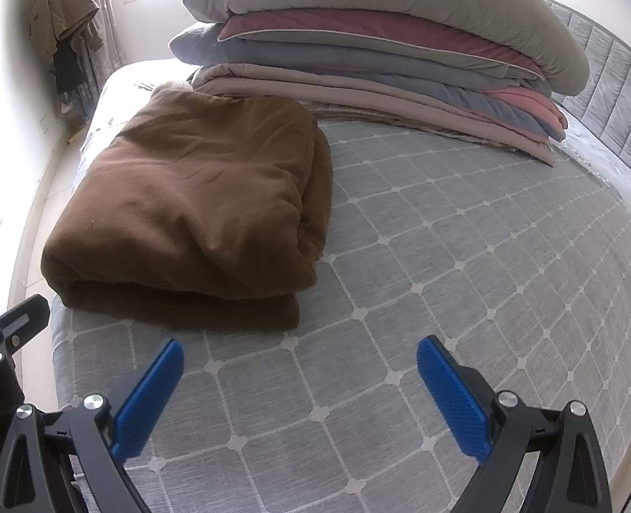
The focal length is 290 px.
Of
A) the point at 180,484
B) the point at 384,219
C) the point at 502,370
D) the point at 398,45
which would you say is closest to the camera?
the point at 180,484

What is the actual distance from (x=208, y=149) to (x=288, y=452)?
1.037 feet

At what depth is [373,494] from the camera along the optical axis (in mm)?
166

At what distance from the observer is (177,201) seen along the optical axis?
23.9 centimetres

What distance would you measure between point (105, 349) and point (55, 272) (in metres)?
0.103

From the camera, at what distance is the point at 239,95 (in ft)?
1.693

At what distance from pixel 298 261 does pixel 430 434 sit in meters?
0.190

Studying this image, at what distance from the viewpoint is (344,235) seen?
13.02 inches

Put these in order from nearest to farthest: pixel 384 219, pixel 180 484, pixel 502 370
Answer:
pixel 180 484, pixel 502 370, pixel 384 219

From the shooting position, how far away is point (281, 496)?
16.1 cm

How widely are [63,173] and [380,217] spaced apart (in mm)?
1827

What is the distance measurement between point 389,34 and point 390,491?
0.702m

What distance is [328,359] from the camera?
9.43 inches

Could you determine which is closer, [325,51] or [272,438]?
[272,438]

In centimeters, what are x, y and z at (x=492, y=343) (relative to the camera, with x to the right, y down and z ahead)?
(18.9, 9.1, 25.4)

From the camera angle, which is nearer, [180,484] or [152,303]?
[180,484]

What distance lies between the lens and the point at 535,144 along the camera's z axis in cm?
54.7

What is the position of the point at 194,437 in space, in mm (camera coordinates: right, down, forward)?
(-95, 145, 182)

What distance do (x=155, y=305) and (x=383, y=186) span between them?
329 mm

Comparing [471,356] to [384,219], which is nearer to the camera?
[471,356]

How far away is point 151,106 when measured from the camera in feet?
1.099

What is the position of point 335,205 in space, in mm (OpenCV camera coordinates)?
(26, -64, 361)

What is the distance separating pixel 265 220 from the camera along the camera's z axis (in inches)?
8.66
